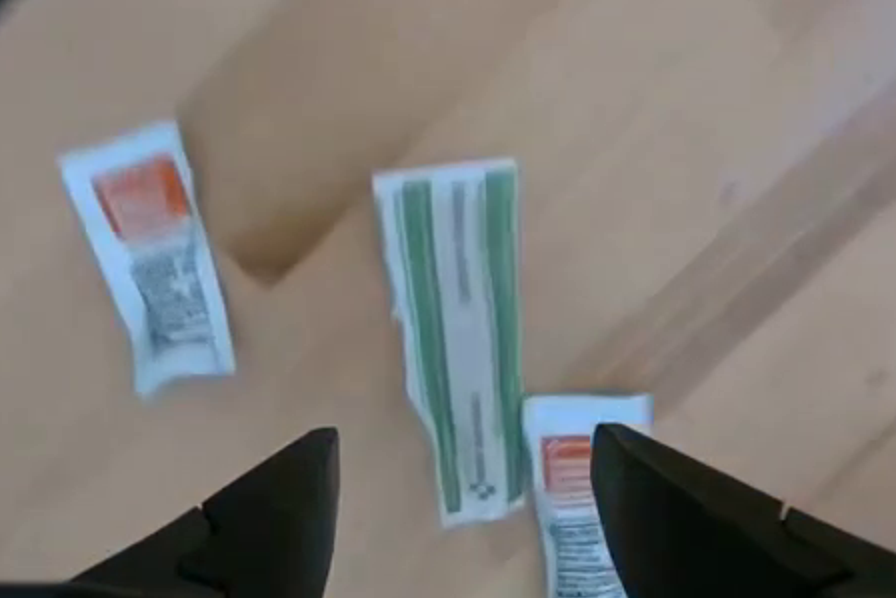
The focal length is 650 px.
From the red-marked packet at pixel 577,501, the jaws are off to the left as seen in the photo.
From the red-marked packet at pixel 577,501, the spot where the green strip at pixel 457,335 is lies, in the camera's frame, 1.2 inches left, 1.7 inches up and 0.2 inches back.
